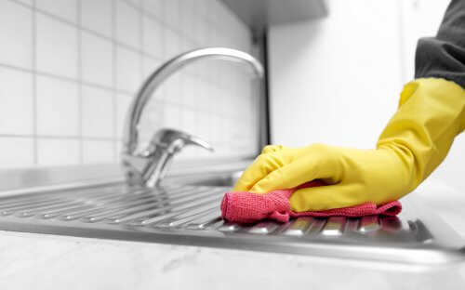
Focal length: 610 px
Tell me how far into the scene the chrome faucet sits, measured from the camera. Give it in m. Digits only.
1.067

Tell me how far into the scene the pink cleaning cloth sits, measured from the camera. Give it in m. Digits only.
0.626

Tell me how far into the scene the point at x=96, y=67 sits, measured from the camera. Give it in m. Digits only.
1.109

Tell me how far into the scene the point at x=74, y=158 sits, measured from the camera. Give it in m. Digits only.
1.050

Tell me how far into the scene the point at x=128, y=153 sits, measured from the camera. Give it in m. Digits only.
1.051

